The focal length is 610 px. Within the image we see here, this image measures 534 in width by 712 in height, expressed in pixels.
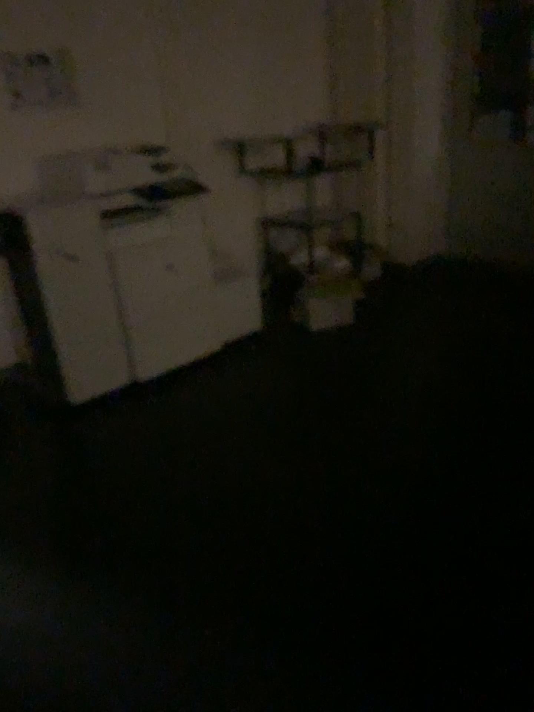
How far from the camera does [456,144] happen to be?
4.64m

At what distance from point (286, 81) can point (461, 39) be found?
127 cm

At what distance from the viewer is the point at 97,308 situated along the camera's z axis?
9.86 ft

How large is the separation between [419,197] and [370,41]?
1152 millimetres

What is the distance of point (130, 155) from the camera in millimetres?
3404

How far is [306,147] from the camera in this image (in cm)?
455

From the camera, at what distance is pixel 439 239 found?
16.3 ft

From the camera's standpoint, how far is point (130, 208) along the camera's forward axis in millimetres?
3062

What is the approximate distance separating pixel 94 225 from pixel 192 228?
0.54 metres

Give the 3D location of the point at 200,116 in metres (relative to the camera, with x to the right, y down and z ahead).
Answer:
(-0.43, -1.52, 3.98)

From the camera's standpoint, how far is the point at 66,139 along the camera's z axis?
3.42m

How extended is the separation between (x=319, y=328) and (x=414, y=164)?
1574 millimetres

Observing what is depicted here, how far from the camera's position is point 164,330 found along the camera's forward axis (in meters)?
3.29

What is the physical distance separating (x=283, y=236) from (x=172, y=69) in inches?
59.1

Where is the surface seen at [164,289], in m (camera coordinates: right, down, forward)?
(-0.54, -0.31, 3.21)

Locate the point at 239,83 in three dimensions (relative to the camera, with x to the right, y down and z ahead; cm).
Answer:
(-18, -181, 415)

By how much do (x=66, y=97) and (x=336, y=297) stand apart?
6.34ft

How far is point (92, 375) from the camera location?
3.12m
